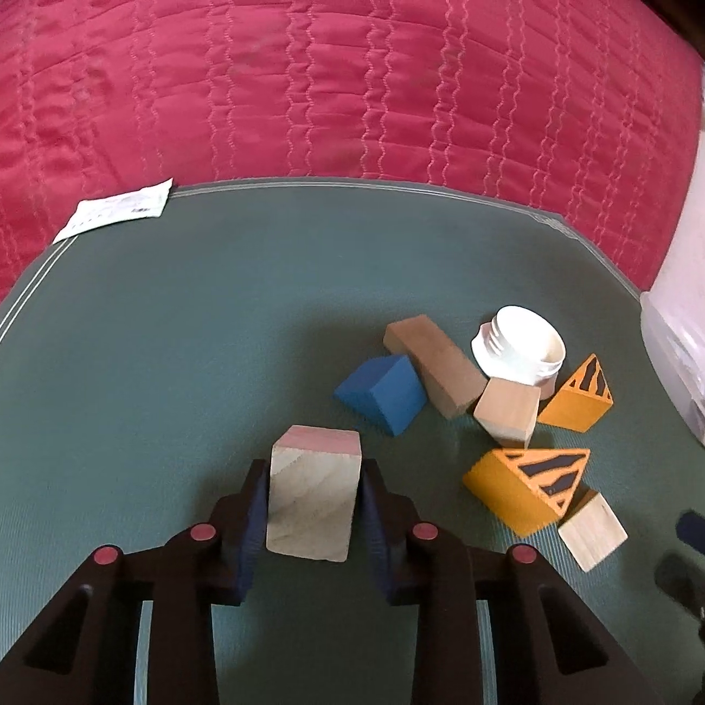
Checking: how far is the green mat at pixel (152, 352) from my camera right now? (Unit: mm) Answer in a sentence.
The distance from the camera to the green mat at pixel (152, 352) is 176 millimeters.
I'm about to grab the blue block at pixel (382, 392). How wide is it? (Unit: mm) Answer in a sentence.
To fit around the blue block at pixel (382, 392), the fingers should spread 36 millimeters.
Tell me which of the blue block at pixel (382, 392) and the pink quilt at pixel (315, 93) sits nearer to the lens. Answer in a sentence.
Of the blue block at pixel (382, 392) and the pink quilt at pixel (315, 93), the one in front from the camera's view is the blue block.
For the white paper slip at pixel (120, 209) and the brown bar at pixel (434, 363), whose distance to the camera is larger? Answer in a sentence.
Of the white paper slip at pixel (120, 209) and the brown bar at pixel (434, 363), the one farther from the camera is the white paper slip.
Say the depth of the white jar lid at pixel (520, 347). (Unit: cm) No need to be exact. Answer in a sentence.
From the viewpoint of this photo, the white jar lid at pixel (520, 347) is 16 centimeters away.
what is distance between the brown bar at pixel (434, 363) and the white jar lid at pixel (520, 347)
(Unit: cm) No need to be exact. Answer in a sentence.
From the brown bar at pixel (434, 363) to the white jar lid at pixel (520, 347) it is 5 centimeters.
